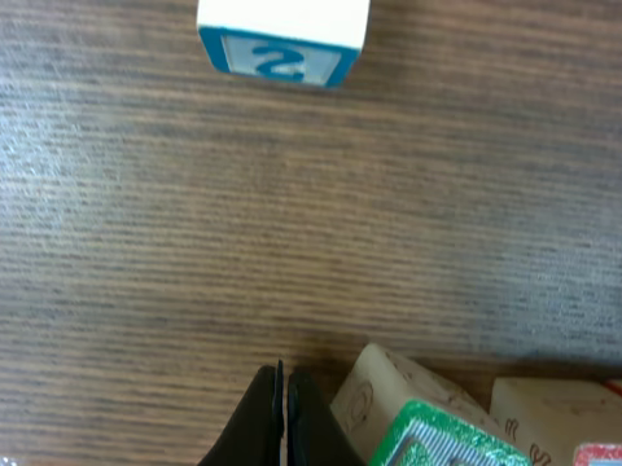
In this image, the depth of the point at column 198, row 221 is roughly 10cm.
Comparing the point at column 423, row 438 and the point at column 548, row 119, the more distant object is the point at column 548, row 119.
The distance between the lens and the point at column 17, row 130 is 10cm.
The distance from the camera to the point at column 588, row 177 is 11cm.
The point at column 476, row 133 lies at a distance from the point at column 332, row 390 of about 7cm.
